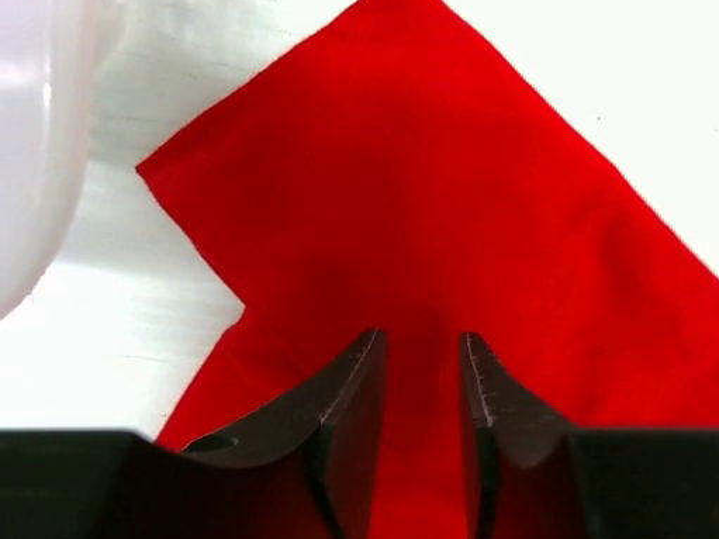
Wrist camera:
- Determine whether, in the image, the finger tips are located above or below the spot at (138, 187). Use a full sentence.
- The finger tips appear below the spot at (138, 187) in the image.
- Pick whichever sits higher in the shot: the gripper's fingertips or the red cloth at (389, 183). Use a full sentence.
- In the shot, the red cloth at (389, 183) appears higher than the gripper's fingertips.
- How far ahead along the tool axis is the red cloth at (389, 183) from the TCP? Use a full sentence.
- For the fingertips to be even with the red cloth at (389, 183), the arm must advance 4.0 centimetres.
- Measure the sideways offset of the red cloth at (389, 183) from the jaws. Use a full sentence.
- To be in line with the red cloth at (389, 183), the fingertips should slide 0.9 centimetres to the left.
